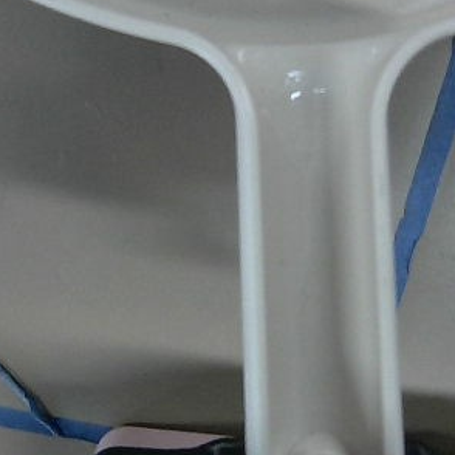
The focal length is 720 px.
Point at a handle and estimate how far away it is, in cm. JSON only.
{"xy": [322, 366], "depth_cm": 14.9}
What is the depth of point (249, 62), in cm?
15.4
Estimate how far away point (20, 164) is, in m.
0.26
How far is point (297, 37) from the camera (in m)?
0.16
